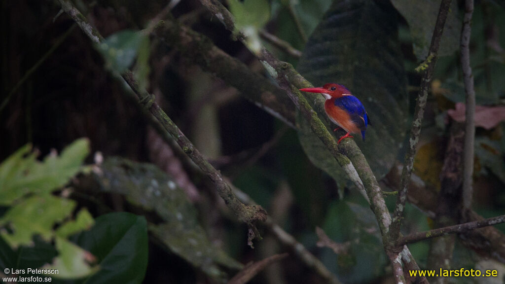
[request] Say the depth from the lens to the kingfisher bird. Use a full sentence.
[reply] From where the picture was taken, the kingfisher bird is about 0.548 meters away.
